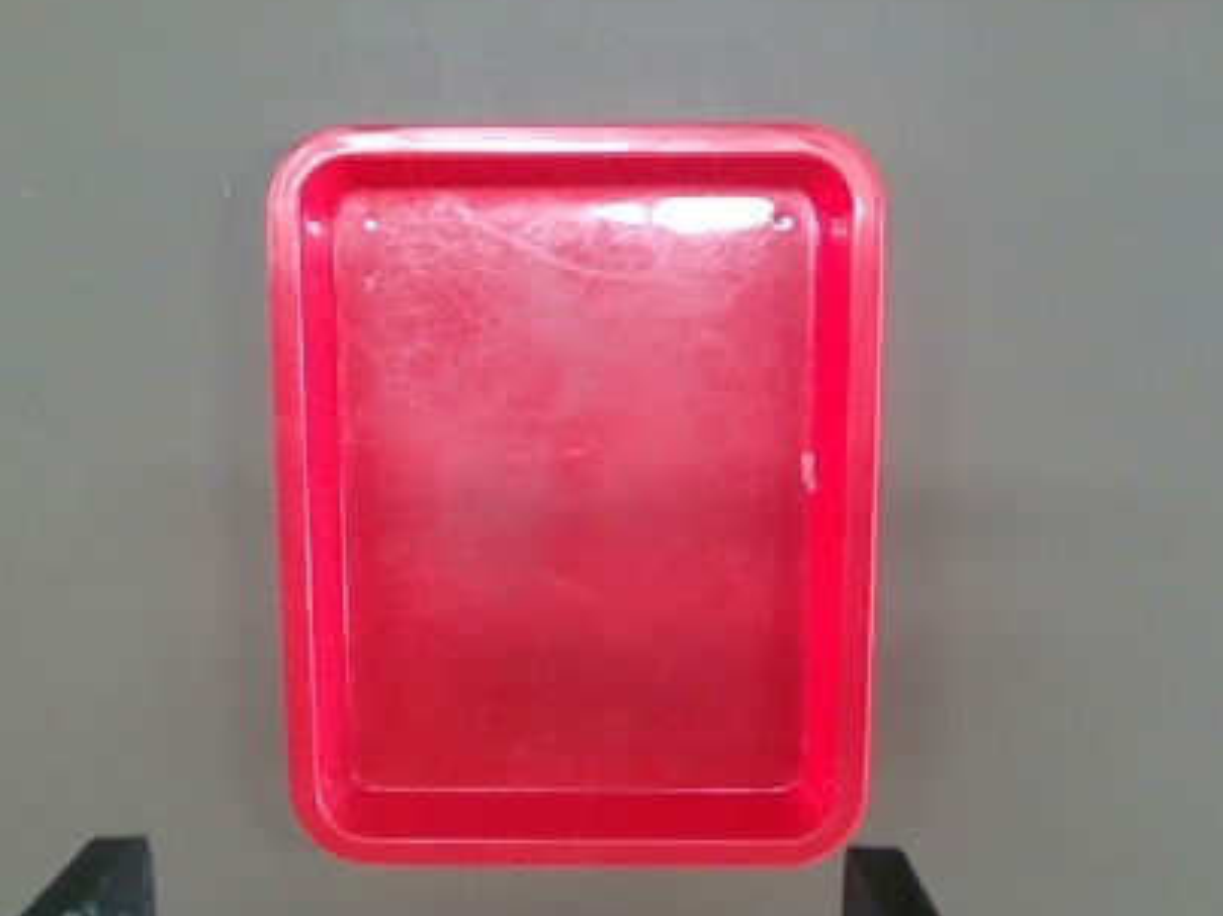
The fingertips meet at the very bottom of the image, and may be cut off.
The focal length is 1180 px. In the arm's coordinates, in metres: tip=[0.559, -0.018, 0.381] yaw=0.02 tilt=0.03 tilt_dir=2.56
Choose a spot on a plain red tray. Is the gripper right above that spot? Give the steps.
Plain red tray: pixel (575, 350)
Spot straight below the gripper: (576, 490)
Error right in the picture ≈ 0.000 m
Error up in the picture ≈ 0.065 m
Picture right, in the arm's axes = (cos(yaw), sin(yaw)) = (cos(0.02), sin(0.02)) = (1.000, 0.020)
Picture up, in the arm's axes = (-sin(yaw), cos(yaw)) = (-0.020, 1.000)
Move = error right * picture right + error up * picture up = 0.000 * (1.000, 0.020) + 0.065 * (-0.020, 1.000) = (-0.001, 0.065) m
Goal = tip + move = (0.559, -0.018) + (-0.001, 0.065) = (0.558, 0.047) m
Length of the move = sqrt((-0.001)^2 + 0.065^2) = 0.065 m
Lined up (within 0.02 m)? 0.065 >= 0.02, so no
